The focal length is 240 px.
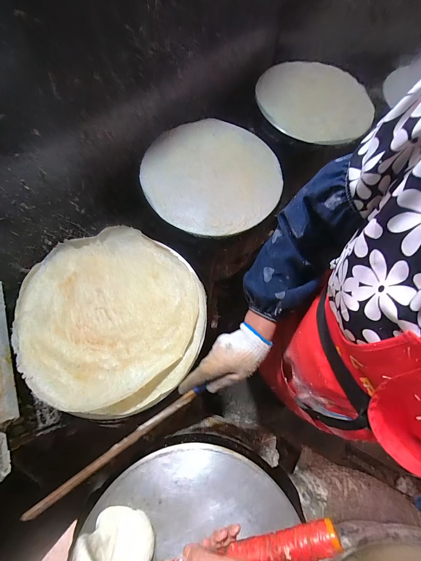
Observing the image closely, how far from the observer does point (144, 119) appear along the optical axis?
2.512 ft

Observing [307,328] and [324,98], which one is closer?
[307,328]

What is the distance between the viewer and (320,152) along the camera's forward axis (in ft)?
2.447

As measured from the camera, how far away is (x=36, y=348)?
48.7cm

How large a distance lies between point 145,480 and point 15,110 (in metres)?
0.796

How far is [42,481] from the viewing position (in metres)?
1.079

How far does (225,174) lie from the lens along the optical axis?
68.6cm

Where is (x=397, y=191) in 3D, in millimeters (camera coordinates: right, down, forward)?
(160, -76, 206)

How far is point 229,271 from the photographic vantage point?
95.6cm

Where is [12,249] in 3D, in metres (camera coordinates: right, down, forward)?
(-0.641, -0.101, 0.779)

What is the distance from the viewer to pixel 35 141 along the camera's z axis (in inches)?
23.59

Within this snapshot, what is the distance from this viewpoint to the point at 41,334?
0.496 metres

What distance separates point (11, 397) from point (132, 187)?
743 mm

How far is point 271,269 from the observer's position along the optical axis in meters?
0.422

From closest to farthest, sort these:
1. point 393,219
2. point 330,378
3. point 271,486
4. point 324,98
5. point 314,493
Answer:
point 393,219, point 330,378, point 271,486, point 314,493, point 324,98

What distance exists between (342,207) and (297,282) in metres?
0.147

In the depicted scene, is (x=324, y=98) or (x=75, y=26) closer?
(x=75, y=26)

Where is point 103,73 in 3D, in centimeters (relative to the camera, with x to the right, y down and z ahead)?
(-26.6, -51.3, 59.8)

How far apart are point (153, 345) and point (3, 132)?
58.7 cm

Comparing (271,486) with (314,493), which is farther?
(314,493)

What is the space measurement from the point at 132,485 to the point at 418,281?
524mm

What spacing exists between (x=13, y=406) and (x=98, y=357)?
0.684ft

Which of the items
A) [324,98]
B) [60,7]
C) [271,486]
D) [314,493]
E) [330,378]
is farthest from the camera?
[324,98]
